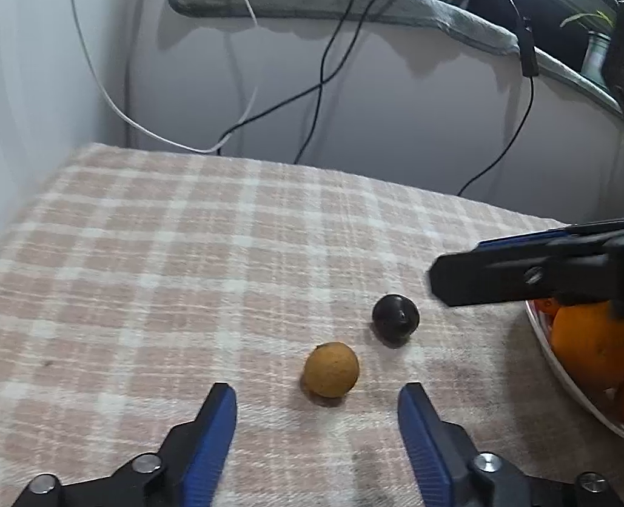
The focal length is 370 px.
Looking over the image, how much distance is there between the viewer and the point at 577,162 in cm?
50.4

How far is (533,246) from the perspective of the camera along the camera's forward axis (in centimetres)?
10.1

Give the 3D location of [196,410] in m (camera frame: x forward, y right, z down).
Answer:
(0.137, -0.048, 0.063)

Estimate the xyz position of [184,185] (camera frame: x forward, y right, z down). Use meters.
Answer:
(0.267, -0.095, -0.053)

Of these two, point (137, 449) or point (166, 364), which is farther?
point (166, 364)

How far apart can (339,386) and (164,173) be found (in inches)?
8.48

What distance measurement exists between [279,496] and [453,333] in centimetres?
14.0

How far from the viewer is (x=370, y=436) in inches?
5.74

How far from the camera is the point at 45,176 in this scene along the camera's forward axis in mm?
244

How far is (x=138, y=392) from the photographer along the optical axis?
0.451 feet

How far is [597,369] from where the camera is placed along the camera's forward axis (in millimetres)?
148

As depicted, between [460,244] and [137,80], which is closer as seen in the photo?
[460,244]

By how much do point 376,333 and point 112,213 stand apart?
0.186 m

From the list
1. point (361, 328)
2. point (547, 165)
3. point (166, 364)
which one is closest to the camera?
point (166, 364)

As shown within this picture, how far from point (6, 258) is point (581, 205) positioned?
0.797 m

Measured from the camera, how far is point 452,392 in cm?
17.3

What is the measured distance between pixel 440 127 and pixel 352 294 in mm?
359

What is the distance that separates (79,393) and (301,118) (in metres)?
0.409

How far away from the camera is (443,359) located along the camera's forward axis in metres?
0.189

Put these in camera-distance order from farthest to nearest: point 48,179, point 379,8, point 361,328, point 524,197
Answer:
point 524,197 > point 379,8 > point 48,179 > point 361,328

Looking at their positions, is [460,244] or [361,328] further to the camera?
[460,244]

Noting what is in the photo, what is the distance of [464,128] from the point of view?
0.473 metres

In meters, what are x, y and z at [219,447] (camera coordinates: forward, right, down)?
(0.089, -0.025, 0.052)
